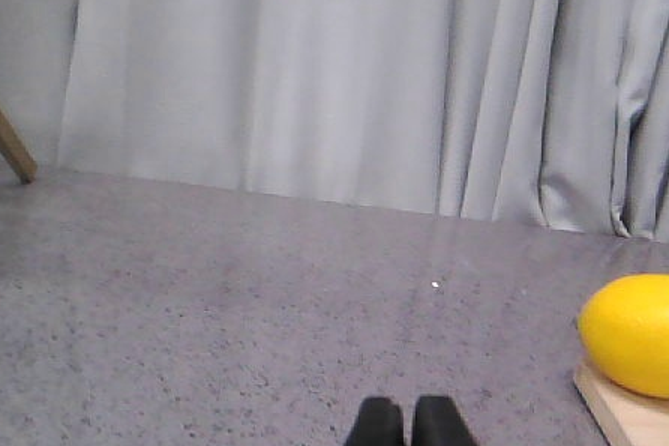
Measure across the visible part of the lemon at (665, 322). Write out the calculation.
Actual size ≈ 6.4 cm
Endpoints: (665, 275), (665, 397)
Apparent size = 397 - 275 = 122 px
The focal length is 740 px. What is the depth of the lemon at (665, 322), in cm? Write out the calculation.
Depth = focal length * actual size / apparent size = 740 * 6.4 / 122 = 38.8 cm
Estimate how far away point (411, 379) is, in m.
0.431
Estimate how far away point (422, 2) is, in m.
0.707
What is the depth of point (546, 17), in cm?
70.5
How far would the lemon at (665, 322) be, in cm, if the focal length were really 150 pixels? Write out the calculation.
Depth = focal length * actual size / apparent size = 150 * 6.4 / 122 = 7.9 cm
